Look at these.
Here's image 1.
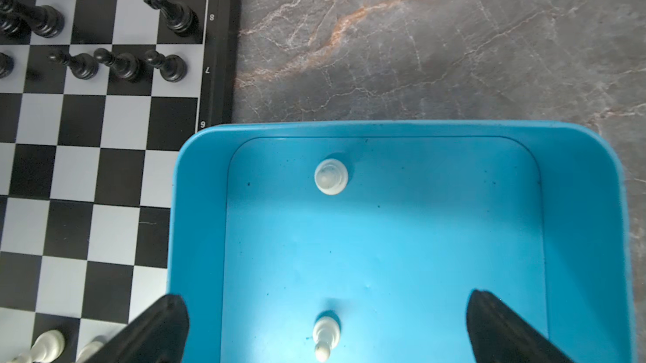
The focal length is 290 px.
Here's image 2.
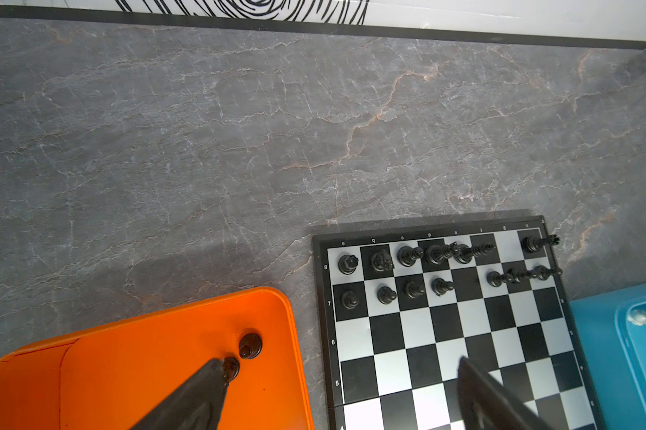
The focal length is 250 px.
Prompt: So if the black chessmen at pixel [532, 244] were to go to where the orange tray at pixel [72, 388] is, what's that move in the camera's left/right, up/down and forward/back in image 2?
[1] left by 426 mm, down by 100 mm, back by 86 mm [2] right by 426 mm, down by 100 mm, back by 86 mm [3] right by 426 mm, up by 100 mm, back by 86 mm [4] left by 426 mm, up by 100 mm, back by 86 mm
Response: [1]

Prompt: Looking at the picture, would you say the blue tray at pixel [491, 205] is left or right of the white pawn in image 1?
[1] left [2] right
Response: [2]

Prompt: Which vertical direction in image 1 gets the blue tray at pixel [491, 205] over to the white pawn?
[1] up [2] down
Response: [2]

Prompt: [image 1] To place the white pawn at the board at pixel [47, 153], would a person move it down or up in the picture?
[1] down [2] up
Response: [2]

